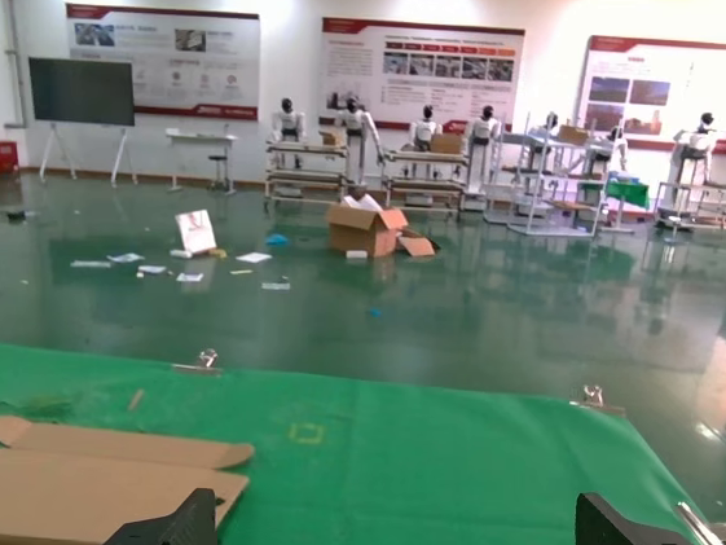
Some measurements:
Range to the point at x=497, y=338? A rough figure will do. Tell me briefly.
It's about 3.0 m away.
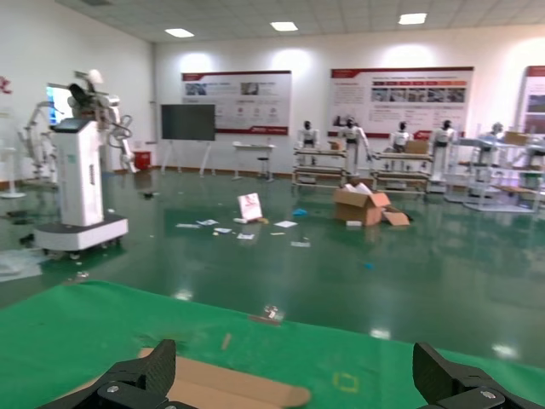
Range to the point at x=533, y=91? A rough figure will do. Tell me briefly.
It's about 6.2 m away.
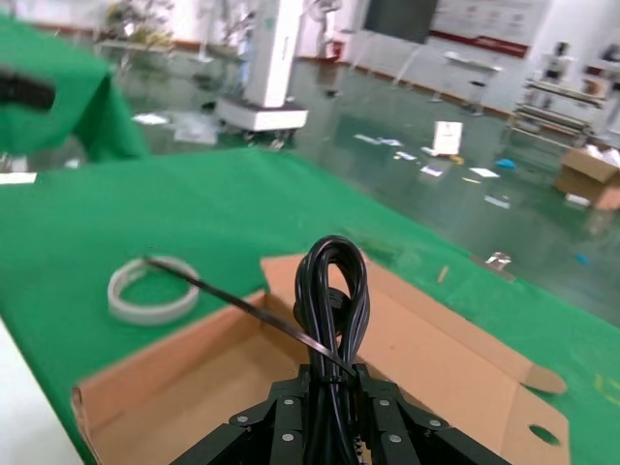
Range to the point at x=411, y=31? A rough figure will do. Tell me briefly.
It's about 6.8 m away.
